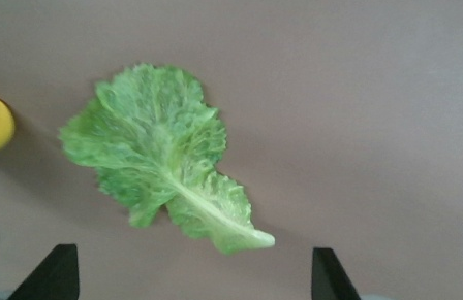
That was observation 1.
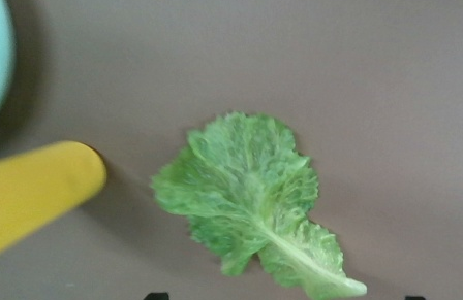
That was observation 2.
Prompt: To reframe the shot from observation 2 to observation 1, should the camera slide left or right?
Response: right

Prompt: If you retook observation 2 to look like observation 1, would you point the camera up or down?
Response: down

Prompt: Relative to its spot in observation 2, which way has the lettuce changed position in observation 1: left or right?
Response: left

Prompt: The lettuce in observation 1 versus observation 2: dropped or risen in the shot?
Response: risen

